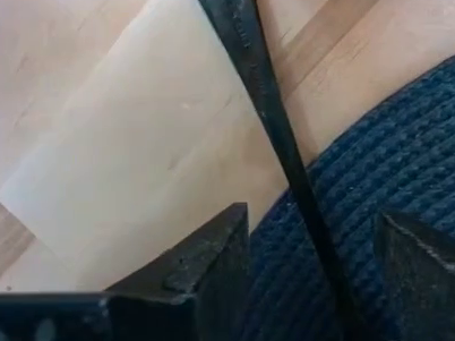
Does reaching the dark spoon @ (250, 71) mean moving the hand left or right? Left
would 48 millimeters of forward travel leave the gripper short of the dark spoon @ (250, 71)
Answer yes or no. No
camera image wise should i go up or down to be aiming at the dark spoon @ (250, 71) Up
